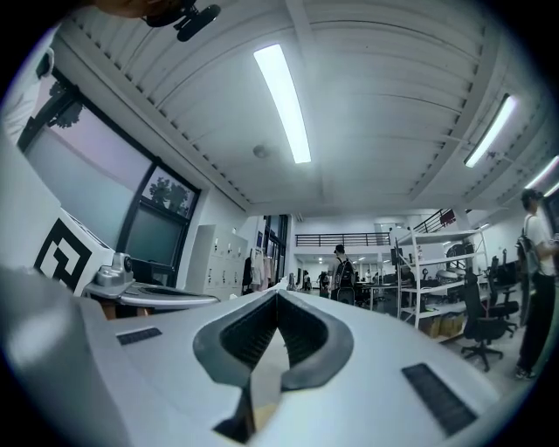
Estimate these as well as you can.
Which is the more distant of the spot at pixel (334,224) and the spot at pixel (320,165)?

spot at pixel (334,224)

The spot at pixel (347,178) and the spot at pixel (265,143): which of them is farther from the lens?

spot at pixel (347,178)

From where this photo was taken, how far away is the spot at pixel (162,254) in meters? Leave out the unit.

1.55

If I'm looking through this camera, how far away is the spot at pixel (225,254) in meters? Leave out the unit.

1.87

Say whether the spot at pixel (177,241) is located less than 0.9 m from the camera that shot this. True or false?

False.

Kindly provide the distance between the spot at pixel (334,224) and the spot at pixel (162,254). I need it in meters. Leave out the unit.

4.92

